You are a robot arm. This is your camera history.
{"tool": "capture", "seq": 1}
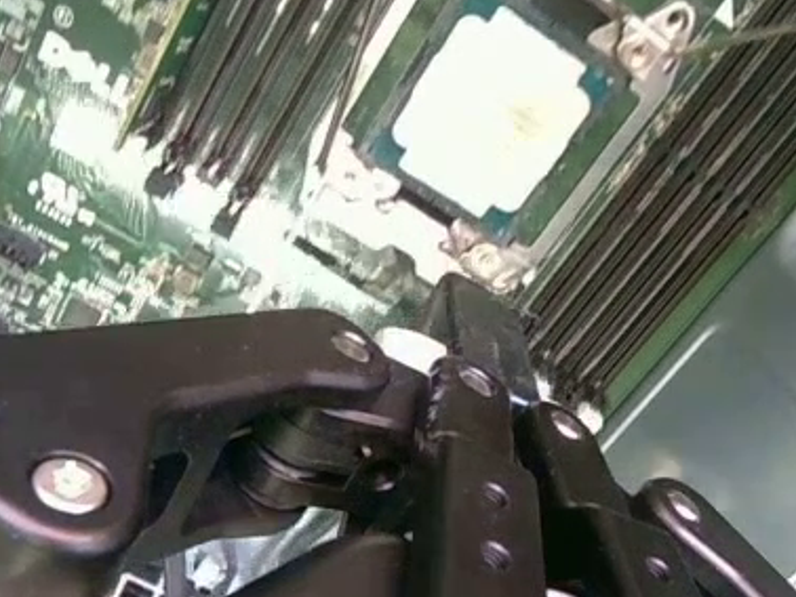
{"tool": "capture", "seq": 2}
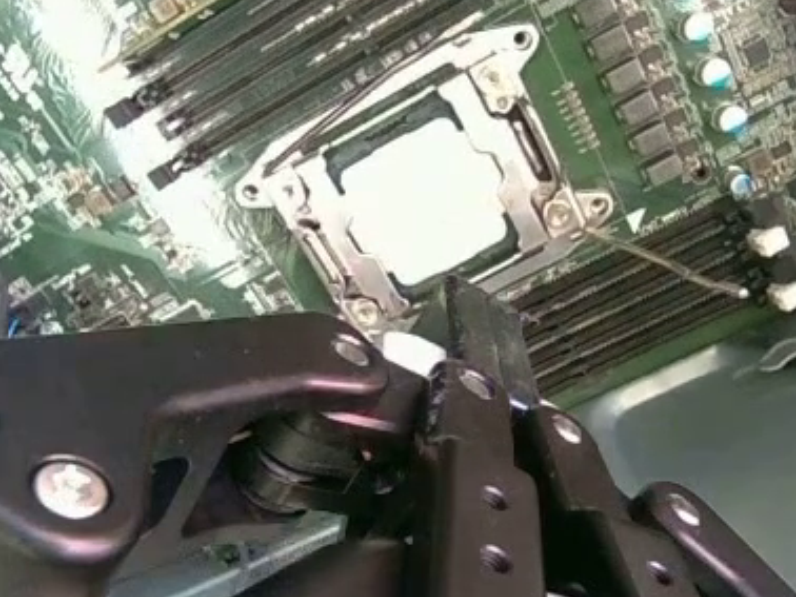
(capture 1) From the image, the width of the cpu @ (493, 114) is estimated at 4.5cm.
